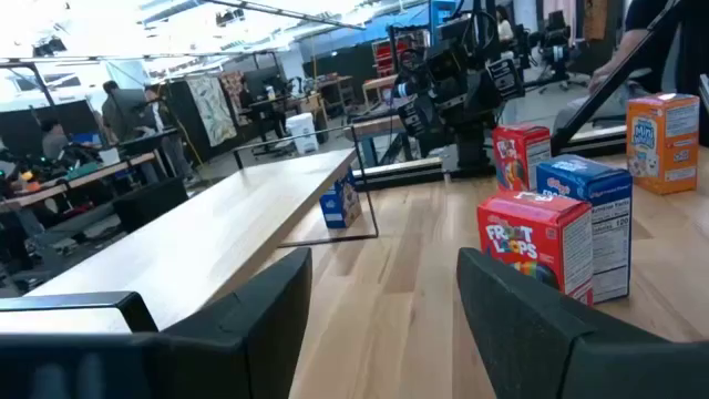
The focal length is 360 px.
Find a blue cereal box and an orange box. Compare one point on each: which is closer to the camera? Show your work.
Blue cereal box: at (572, 176), depth ~ 30.4 cm
Orange box: at (663, 114), depth ~ 44.5 cm
Comparison: 30.4 < 44.5
Closer: blue cereal box
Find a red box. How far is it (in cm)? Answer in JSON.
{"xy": [533, 225], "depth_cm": 26.1}
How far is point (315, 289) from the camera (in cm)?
47.4
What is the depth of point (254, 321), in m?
0.063
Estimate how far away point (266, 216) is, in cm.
33.0
